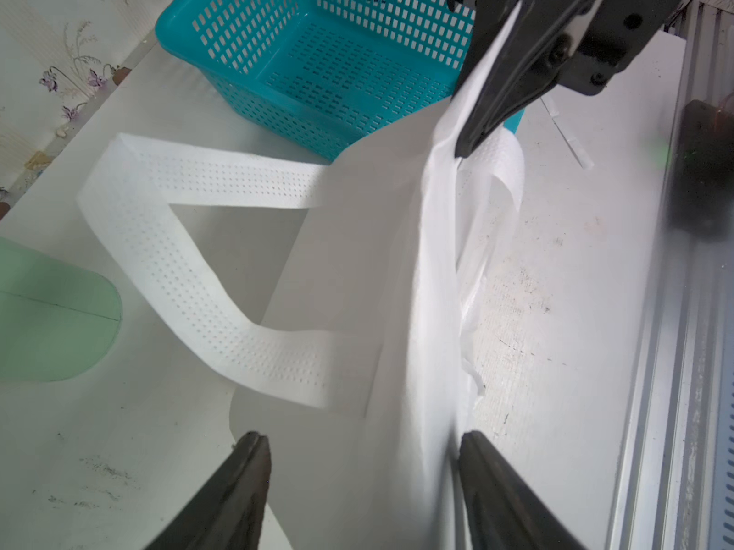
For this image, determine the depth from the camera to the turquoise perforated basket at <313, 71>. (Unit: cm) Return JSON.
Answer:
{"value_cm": 42.1}
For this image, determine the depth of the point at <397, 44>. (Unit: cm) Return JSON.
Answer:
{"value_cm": 42.3}
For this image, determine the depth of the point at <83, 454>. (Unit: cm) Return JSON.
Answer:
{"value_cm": 28.7}
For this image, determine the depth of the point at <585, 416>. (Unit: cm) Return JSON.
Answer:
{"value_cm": 32.4}
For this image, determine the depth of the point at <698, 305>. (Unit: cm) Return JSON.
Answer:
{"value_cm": 36.5}
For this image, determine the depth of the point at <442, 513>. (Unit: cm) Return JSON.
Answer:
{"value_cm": 8.8}
